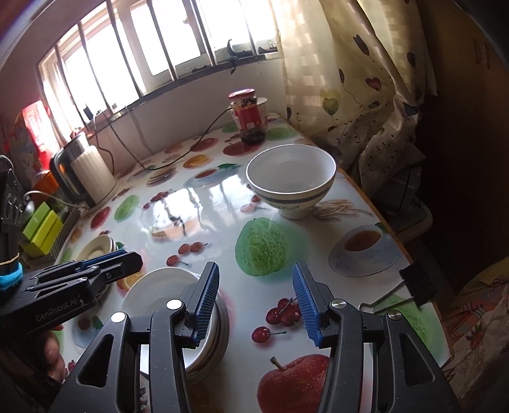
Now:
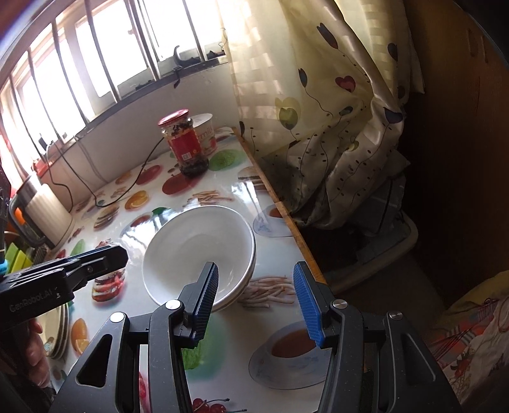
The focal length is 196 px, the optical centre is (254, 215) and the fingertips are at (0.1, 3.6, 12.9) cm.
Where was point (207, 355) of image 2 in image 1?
[291, 256]
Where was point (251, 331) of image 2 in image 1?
[326, 234]
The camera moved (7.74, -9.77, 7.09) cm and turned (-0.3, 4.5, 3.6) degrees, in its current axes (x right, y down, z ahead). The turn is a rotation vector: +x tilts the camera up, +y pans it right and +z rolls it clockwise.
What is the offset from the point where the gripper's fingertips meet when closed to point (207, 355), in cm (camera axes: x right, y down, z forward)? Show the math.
Match in image 1: (291, 256)
Lens distortion: too large to triangulate
Estimated depth ≈ 15.8 cm
Right of the camera ≈ -4.7 cm
Down from the camera ≈ 14.3 cm
Offset = (right, down, depth) − fingertips = (-4.7, 14.3, 15.8) − (0.1, 3.6, 12.9) = (-4.8, 10.7, 2.9) cm
Between the fingers? no
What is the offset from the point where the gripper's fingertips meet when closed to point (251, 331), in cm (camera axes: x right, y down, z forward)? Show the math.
Match in image 1: (326, 234)
Lens distortion: too large to triangulate
Estimated depth ≈ 17.0 cm
Right of the camera ≈ -0.3 cm
Down from the camera ≈ 11.5 cm
Offset = (right, down, depth) − fingertips = (-0.3, 11.5, 17.0) − (0.1, 3.6, 12.9) = (-0.4, 7.9, 4.1) cm
Between the fingers? no
